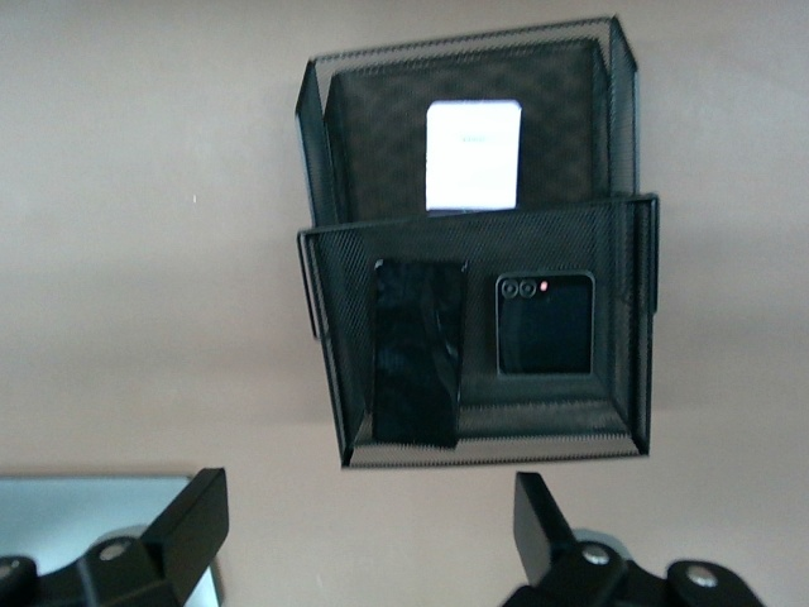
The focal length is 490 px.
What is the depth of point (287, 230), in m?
0.52
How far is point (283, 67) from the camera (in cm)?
47.2
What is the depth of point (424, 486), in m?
0.58
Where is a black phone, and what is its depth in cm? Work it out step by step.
Location: (544, 309)
Edges: (544, 273), (544, 373)
Apparent size = 373 - 273 = 100 px
Real size ≈ 7.7 cm
Distance = focal length × real size / apparent size = 490 × 7.7 / 100 = 37.7 cm
